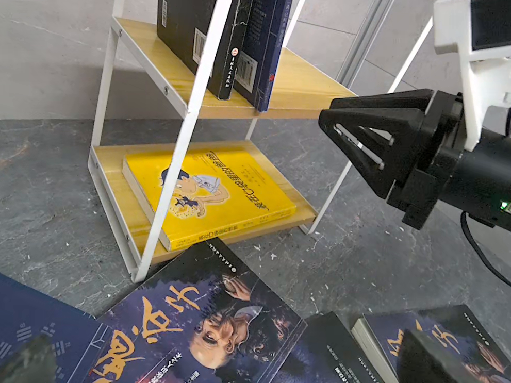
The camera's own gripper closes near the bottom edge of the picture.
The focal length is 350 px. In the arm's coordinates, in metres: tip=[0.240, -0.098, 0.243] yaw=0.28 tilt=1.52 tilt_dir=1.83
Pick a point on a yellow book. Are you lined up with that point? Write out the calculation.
Yellow book: at (229, 198)
Where the gripper would land if lowered straight down: below the picture
Gap right in the picture ~ 0.055 m
Gap up in the picture ~ 0.325 m
Picture right, in the arm's axes = (cos(yaw), sin(yaw)) = (cos(0.28), sin(0.28)) = (0.961, 0.276)
Picture up, in the arm's axes = (-sin(yaw), cos(yaw)) = (-0.276, 0.961)
Move = gap right * picture right + gap up * picture up = 0.055 * (0.961, 0.276) + 0.325 * (-0.276, 0.961) = (-0.037, 0.328) m
Goal = tip + move = (0.240, -0.098) + (-0.037, 0.328) = (0.203, 0.230) m
Length of the move = sqrt((-0.037)**2 + 0.328**2) = 0.330 m
Lined up (within 0.02 m)? 0.330 >= 0.02, so no
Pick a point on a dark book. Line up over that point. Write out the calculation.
Dark book: at (204, 337)
Where the gripper would land if lowered straight down: below the picture
Gap right in the picture ~ 0.037 m
Gap up in the picture ~ 0.147 m
Picture right, in the arm's axes = (cos(yaw), sin(yaw)) = (cos(0.28), sin(0.28)) = (0.961, 0.276)
Picture up, in the arm's axes = (-sin(yaw), cos(yaw)) = (-0.276, 0.961)
Move = gap right * picture right + gap up * picture up = 0.037 * (0.961, 0.276) + 0.147 * (-0.276, 0.961) = (-0.005, 0.151) m
Goal = tip + move = (0.240, -0.098) + (-0.005, 0.151) = (0.235, 0.053) m
Length of the move = sqrt((-0.005)**2 + 0.151**2) = 0.151 m
Lined up before moving (within 0.02 m)? 0.151 >= 0.02, so no
